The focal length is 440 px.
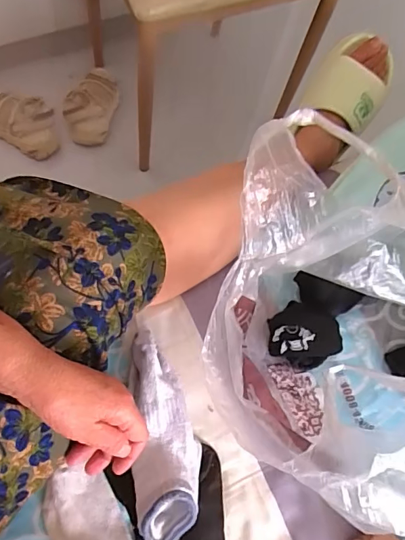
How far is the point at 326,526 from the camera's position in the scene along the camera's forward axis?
41.7cm

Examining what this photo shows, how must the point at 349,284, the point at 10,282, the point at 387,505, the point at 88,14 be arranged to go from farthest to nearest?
the point at 88,14
the point at 349,284
the point at 10,282
the point at 387,505

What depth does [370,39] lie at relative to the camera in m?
0.657

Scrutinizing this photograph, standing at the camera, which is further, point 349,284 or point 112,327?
point 349,284

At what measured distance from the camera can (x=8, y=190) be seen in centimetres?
48.6

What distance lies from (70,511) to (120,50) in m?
1.217

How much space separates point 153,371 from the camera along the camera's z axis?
411 mm

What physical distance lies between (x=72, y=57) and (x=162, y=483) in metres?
1.210

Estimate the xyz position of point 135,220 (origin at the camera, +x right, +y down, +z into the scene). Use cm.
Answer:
(-6.8, -4.8, 43.1)

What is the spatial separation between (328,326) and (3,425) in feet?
1.020

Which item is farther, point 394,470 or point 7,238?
point 7,238

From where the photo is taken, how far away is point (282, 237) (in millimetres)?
380

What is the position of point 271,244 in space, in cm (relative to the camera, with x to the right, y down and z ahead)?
(5.6, -2.0, 38.2)

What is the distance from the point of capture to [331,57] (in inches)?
26.95

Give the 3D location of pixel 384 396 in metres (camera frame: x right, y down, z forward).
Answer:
(0.185, 0.132, 0.479)

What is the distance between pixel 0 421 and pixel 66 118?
0.937 meters

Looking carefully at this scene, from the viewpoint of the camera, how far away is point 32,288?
368 mm

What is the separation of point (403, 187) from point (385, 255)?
0.095 meters

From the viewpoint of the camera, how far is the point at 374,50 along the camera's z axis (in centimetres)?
66.4

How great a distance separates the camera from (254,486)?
1.385ft

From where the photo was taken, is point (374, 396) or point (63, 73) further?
point (63, 73)

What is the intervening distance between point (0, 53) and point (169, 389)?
125.2 cm

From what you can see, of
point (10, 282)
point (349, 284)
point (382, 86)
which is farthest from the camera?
point (382, 86)
